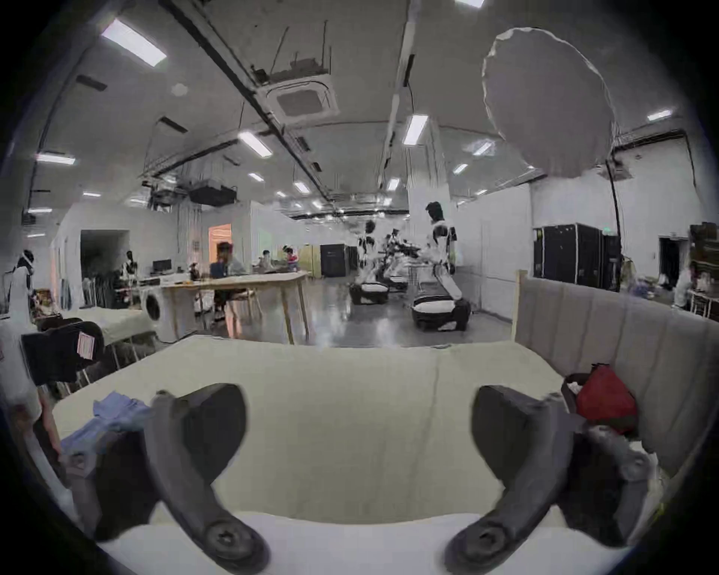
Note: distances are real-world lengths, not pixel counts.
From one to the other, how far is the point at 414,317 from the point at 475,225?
6.012ft

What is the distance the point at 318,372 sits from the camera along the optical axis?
80.3 centimetres

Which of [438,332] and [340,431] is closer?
[340,431]

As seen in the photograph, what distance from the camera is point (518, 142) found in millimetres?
813

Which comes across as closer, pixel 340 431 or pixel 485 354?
pixel 340 431

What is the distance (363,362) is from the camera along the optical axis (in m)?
0.881

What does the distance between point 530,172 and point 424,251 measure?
313.75 inches

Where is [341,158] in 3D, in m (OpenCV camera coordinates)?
(-0.685, -4.990, 7.189)

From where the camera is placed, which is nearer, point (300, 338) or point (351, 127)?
point (300, 338)

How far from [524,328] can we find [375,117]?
637.9 centimetres

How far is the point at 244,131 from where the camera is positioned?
293.3 cm

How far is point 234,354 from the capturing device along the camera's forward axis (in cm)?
92.2

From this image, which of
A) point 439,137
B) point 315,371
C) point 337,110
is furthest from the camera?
point 439,137

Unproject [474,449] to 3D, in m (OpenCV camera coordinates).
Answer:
(0.276, 0.387, 0.364)

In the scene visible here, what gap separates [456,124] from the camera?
4.732 metres

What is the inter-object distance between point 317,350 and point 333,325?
6.146 feet

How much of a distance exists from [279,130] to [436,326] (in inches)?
192.22

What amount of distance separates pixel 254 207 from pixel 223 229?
138.0 centimetres

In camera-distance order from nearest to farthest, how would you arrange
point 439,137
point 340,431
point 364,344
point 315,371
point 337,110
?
point 340,431 < point 315,371 < point 364,344 < point 337,110 < point 439,137

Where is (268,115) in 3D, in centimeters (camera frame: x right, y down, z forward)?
(-172.7, -328.7, 291.6)

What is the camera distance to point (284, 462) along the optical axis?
36.2cm

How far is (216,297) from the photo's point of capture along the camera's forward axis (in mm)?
2616

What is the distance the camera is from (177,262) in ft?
18.663
